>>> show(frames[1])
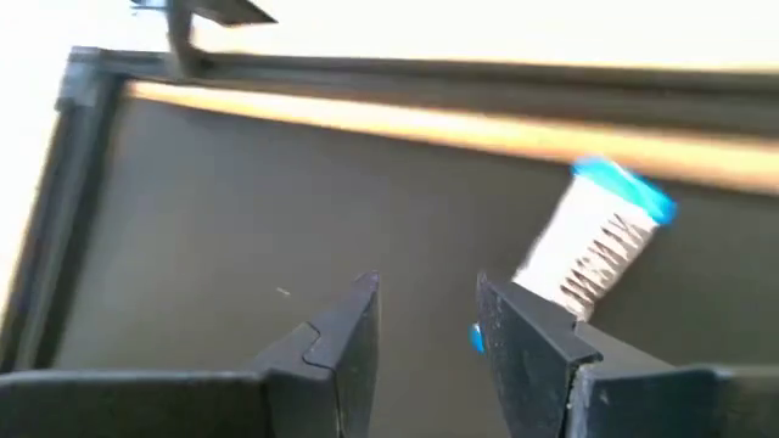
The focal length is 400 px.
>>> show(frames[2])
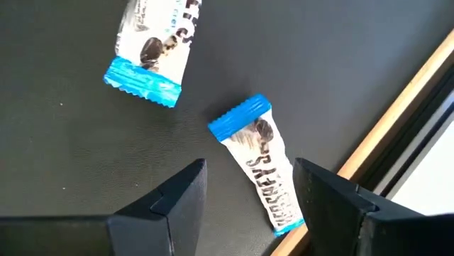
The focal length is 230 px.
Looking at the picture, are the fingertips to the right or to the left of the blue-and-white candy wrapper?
Right.

